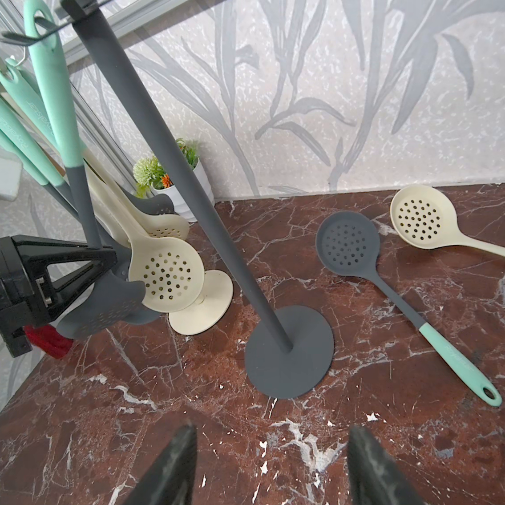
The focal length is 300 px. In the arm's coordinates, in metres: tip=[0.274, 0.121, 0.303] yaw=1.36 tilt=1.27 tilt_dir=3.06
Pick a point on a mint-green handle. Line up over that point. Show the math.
Mint-green handle: pixel (461, 366)
Where the gripper would land: below the picture
Error right in the picture ~ 0.124 m
Error up in the picture ~ 0.138 m
Picture right, in the arm's axes = (cos(yaw), sin(yaw)) = (cos(1.36), sin(1.36)) = (0.209, 0.978)
Picture up, in the arm's axes = (-sin(yaw), cos(yaw)) = (-0.978, 0.209)
Move = error right * picture right + error up * picture up = 0.124 * (0.209, 0.978) + 0.138 * (-0.978, 0.209) = (-0.109, 0.150) m
Goal = tip + move = (0.274, 0.121) + (-0.109, 0.150) = (0.165, 0.271) m
Distance to move = sqrt((-0.109)**2 + 0.150**2) = 0.185 m
Lined up to begin with (within 0.02 m)? 0.185 >= 0.02, so no
